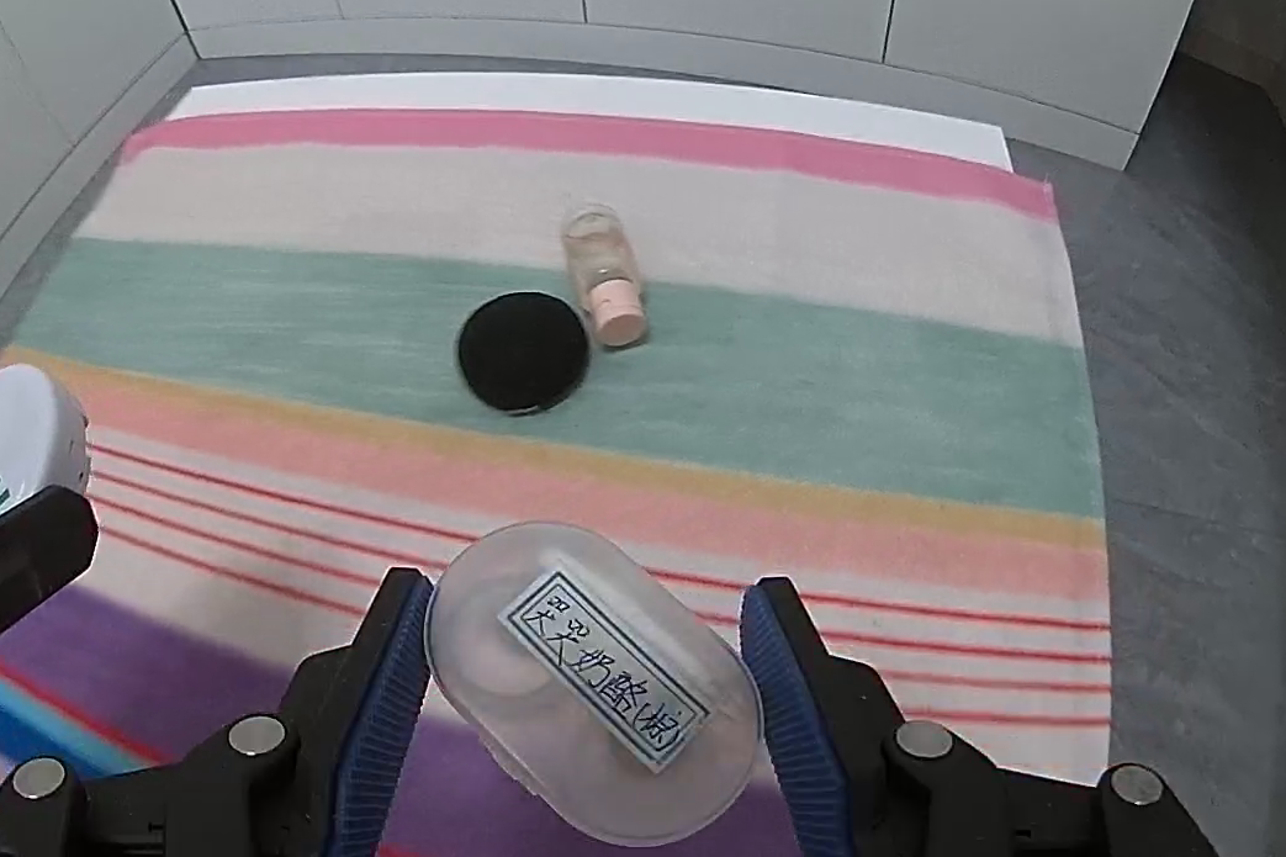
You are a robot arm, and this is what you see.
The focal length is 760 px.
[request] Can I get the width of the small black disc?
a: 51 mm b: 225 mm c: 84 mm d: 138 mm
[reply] a
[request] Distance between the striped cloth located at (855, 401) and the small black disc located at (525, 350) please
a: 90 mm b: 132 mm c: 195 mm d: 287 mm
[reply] b
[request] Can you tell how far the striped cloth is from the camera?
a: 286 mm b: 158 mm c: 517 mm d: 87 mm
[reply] a
